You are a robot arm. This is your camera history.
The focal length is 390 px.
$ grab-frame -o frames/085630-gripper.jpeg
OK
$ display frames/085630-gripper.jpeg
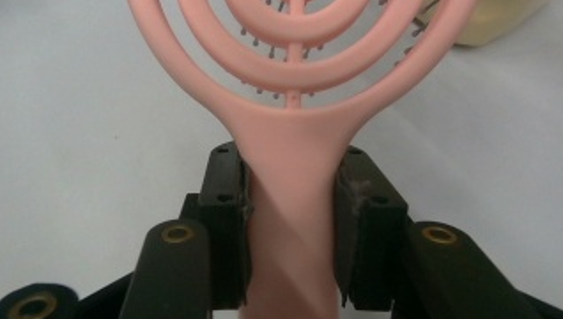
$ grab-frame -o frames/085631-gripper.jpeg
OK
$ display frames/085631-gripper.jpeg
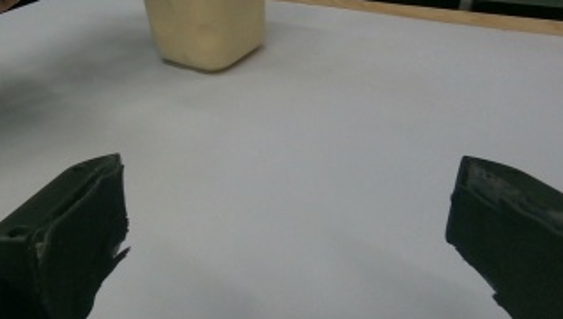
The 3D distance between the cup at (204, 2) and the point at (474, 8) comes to 1596 millimeters.
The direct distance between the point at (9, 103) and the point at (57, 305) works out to 314 millimeters.
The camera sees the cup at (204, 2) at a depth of 281 millimeters.
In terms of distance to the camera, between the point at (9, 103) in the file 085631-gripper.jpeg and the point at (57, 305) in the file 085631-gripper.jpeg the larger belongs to the point at (9, 103) in the file 085631-gripper.jpeg.
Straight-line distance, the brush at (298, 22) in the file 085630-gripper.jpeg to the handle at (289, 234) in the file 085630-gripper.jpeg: 39 millimeters.
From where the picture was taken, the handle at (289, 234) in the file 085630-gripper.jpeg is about 75 millimeters away.
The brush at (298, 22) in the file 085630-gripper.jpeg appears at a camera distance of 67 millimeters.
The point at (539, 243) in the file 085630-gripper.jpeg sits 170 millimeters from the camera.
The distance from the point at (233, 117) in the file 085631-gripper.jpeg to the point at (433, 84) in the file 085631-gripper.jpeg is 149 millimeters.
